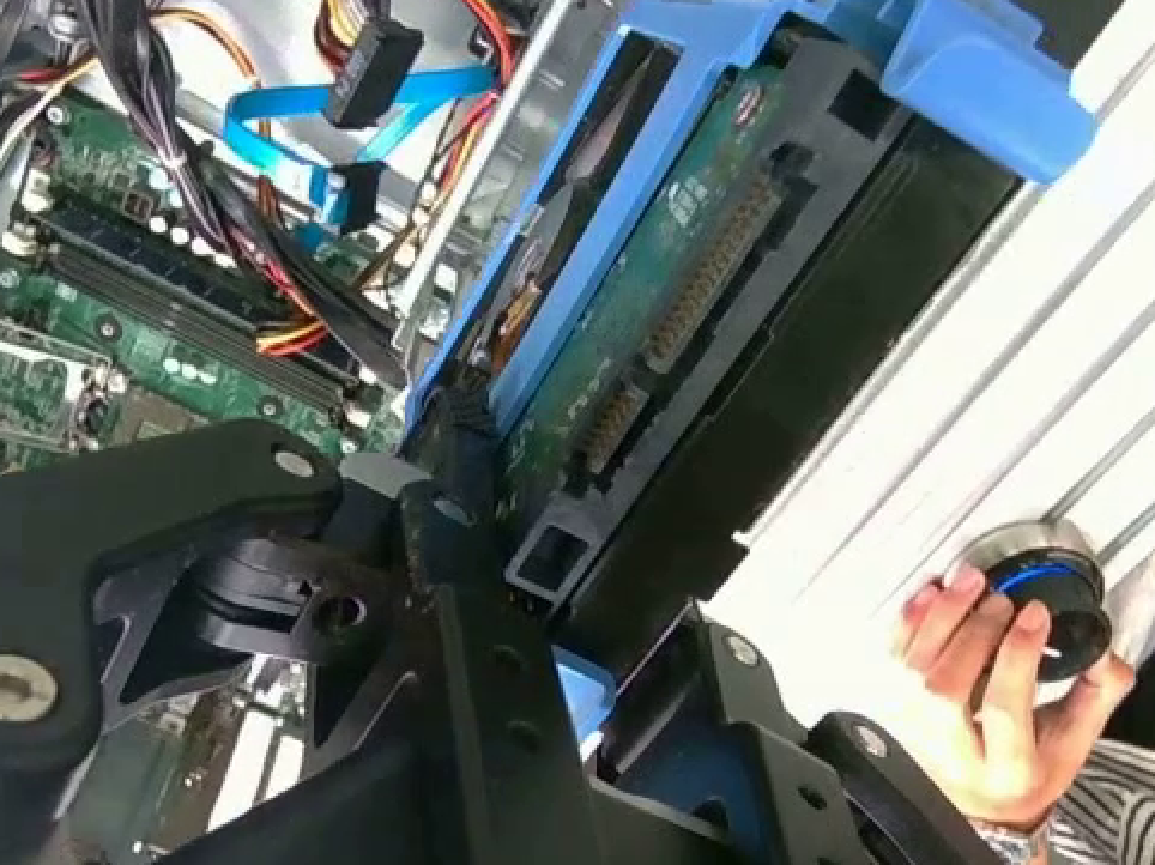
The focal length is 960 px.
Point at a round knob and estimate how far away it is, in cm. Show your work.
Position in the image: (1043, 561)
Edge pixels: (1011, 528), (1094, 660)
Span in the image = sqrt((1094 - 1011)**2 + (660 - 528)**2) = 156 px
Actual span ~ 7.1 cm
Depth = focal length * actual span / span in the image = 960 * 7.1 / 156 = 43.7 cm
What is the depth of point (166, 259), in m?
0.370
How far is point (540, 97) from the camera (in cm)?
23.5
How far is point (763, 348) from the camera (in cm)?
11.5
